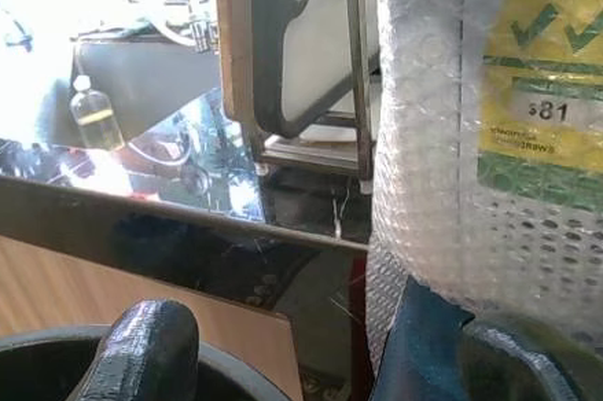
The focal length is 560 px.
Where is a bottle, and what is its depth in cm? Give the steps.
Pixel: (91, 106)
Edge pixels: (76, 120), (112, 106)
Size in pixels = sqrt((112 - 76)^2 + (120 - 106)^2) = 39 px
Real size ≈ 6.5 cm
Depth = focal length * real size / size in pixels = 560 * 6.5 / 39 = 93.3 cm
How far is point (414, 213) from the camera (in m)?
0.235
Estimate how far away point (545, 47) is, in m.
0.159
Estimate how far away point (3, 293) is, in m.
0.898
